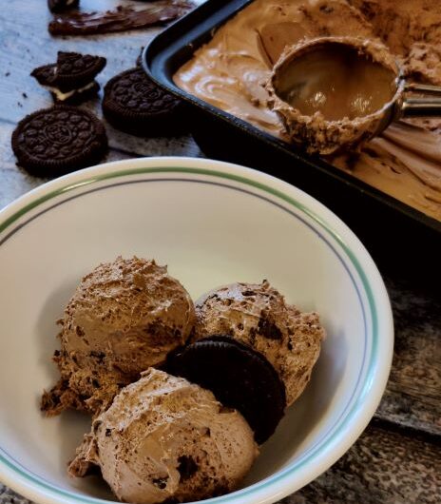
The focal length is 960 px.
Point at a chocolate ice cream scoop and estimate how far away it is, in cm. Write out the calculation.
Location: (116, 331)
Opposite edges: (49, 413), (165, 268)
Size in pixels = √((165 - 49)² + (413 - 268)²) = 186 px
Physical size ≈ 6.7 cm
Distance = focal length × physical size / size in pixels = 960 × 6.7 / 186 = 34.6 cm
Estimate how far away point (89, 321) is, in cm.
34.8
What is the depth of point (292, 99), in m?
0.435
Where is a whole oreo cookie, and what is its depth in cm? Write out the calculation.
Location: (234, 379)
Opposite edges: (186, 346), (282, 414)
Size in pixels = √((282 - 186)² + (414 - 346)²) = 118 px
Physical size ≈ 4.0 cm
Distance = focal length × physical size / size in pixels = 960 × 4.0 / 118 = 32.5 cm
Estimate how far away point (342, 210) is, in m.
0.403
